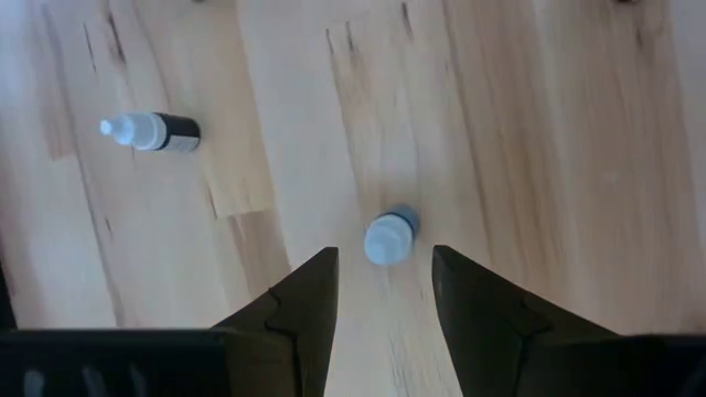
How wide does the hand have to open to take the white cap? Report lengths in centimetres. approximately 1.9 cm
How wide does the hand have to open to take the dark-labelled dropper bottle? Report lengths in centimetres. approximately 1.8 cm
Give me the depth of the white cap. Report lengths in centimetres. approximately 13.4 cm
Sanity check: how long is the dark-labelled dropper bottle really? Report lengths in centimetres. approximately 4.7 cm
Quick one: depth of the dark-labelled dropper bottle? Report lengths in centimetres. approximately 16.5 cm
